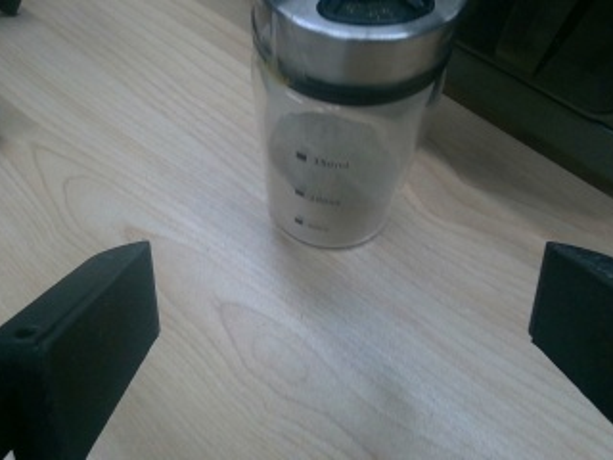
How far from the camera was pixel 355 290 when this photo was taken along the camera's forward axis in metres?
0.171

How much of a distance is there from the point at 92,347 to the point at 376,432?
0.113m

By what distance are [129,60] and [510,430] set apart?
0.251 metres

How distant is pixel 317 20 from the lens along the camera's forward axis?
9.3 centimetres

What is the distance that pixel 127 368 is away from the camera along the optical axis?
77 millimetres

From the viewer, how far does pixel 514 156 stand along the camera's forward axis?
203mm

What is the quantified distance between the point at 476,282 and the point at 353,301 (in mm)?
52

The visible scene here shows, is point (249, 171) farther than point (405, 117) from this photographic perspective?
Yes

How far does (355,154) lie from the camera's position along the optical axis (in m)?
0.124

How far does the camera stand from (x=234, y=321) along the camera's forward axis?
0.164 metres

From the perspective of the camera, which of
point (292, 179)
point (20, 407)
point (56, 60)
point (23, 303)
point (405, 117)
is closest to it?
point (20, 407)

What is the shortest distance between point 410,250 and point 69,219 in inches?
5.92

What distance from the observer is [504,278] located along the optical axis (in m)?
0.174

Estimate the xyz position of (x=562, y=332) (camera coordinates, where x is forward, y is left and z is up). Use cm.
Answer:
(8.2, -5.1, -2.0)

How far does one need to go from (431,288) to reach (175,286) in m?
0.105

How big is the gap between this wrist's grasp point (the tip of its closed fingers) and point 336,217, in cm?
4.5

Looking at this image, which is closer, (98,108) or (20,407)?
(20,407)

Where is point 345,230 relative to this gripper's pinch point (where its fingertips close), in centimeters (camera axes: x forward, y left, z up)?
(5.3, -0.7, 0.6)

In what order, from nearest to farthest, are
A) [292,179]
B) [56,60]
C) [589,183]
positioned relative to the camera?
[292,179] → [589,183] → [56,60]

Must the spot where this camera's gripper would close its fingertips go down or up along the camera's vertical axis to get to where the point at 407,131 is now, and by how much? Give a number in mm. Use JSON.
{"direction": "up", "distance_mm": 35}

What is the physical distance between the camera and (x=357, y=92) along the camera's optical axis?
0.103 m

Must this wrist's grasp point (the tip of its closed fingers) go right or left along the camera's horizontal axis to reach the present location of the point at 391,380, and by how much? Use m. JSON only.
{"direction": "right", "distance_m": 0.023}

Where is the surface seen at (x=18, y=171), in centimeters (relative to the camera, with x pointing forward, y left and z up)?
(19.4, 13.5, 2.7)

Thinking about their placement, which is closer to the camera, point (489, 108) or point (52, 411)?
point (52, 411)

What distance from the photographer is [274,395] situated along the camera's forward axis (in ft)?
0.498

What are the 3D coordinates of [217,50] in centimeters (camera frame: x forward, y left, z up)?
(23.3, 5.0, 10.1)

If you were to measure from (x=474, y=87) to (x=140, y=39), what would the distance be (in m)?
0.183
